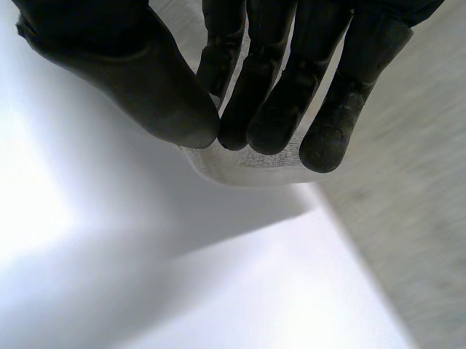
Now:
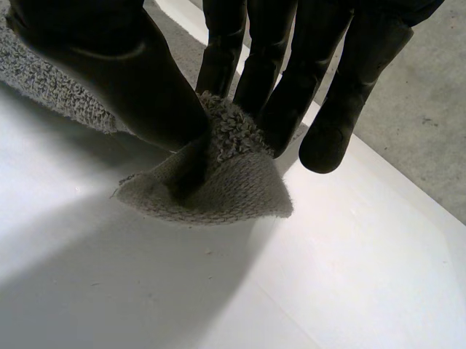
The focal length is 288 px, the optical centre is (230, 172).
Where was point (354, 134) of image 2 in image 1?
[362, 264]
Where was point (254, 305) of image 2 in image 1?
out of view
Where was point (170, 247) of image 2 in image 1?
out of view
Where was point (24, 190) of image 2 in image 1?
out of view
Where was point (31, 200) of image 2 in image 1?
out of view
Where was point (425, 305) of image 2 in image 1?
out of view
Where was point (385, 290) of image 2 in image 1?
out of view
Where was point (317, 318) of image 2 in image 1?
out of view
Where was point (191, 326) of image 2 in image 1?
out of view
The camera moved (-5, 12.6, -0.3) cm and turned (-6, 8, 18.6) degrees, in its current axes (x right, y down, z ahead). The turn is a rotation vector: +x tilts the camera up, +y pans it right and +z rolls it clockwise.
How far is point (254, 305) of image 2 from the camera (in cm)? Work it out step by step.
In image 1: out of view, so can't triangulate
Depth by eye ≈ 15.1 cm
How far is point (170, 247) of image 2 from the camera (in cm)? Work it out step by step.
In image 1: out of view, so can't triangulate
Depth by eye ≈ 14.7 cm
